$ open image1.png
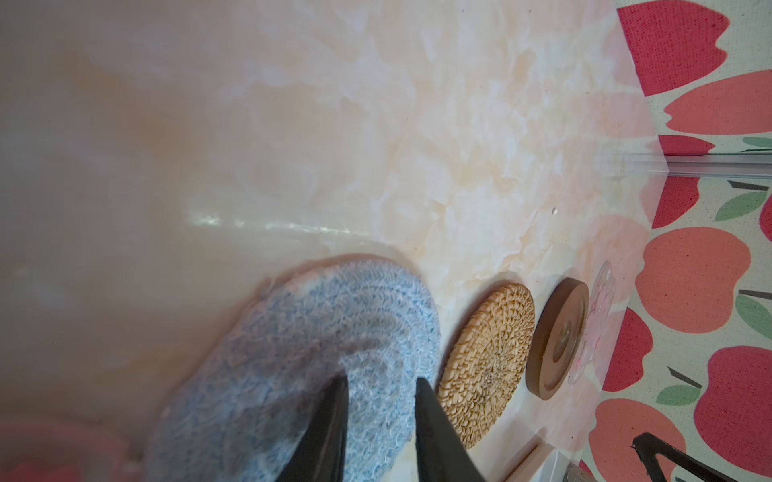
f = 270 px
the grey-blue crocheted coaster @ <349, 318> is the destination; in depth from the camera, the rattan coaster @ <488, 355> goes closer
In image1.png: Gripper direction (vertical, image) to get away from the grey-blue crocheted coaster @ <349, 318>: down.
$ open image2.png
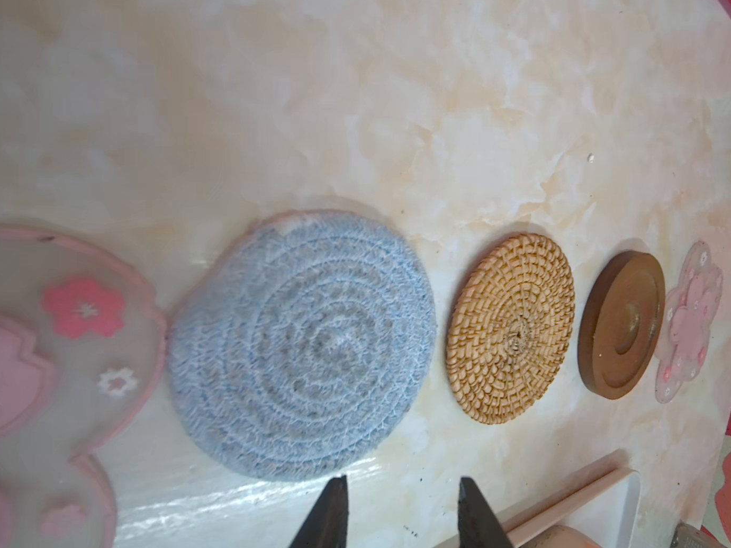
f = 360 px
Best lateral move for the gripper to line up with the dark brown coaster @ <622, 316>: right.
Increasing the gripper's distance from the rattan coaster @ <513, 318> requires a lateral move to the left.
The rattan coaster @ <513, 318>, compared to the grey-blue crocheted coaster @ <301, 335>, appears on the right side in the image.
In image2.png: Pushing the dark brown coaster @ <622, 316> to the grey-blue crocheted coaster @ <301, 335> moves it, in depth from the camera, closer
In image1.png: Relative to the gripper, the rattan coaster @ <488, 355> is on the right.
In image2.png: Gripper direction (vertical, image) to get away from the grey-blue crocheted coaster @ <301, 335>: down.
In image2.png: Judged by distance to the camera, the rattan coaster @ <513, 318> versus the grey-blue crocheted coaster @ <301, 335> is farther.
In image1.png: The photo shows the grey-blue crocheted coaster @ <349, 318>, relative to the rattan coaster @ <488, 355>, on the left.
